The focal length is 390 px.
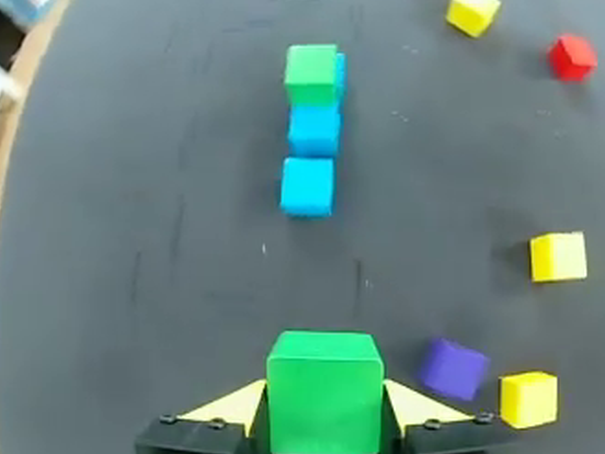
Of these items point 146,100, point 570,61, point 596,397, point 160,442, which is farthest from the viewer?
point 146,100

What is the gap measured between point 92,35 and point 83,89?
73 mm

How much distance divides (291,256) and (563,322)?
0.670ft

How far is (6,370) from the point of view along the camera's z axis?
265mm

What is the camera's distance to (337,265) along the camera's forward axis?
0.842 feet

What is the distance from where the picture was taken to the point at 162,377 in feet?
0.832

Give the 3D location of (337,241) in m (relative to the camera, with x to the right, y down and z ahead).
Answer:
(0.023, 0.010, 0.260)

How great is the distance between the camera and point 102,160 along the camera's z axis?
0.296m

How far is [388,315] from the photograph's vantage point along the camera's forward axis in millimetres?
246

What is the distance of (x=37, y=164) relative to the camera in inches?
12.02

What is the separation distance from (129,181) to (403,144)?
214 millimetres

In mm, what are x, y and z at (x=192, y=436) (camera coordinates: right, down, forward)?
(-24, 44, 71)

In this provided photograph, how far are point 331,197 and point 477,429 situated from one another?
0.188 metres

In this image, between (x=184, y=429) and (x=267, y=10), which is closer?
(x=184, y=429)

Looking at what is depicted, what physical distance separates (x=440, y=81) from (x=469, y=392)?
22.7cm

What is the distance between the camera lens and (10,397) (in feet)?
0.852

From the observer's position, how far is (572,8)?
0.281 meters

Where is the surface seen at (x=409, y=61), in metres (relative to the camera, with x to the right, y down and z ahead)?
(0.084, -0.134, 0.283)

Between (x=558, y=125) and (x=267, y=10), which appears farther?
(x=267, y=10)

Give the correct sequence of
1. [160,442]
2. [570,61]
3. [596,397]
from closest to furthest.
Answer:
1. [160,442]
2. [596,397]
3. [570,61]

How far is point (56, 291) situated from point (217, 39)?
0.257 metres

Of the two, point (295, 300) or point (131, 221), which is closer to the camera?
point (295, 300)

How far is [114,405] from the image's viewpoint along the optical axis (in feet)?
0.827
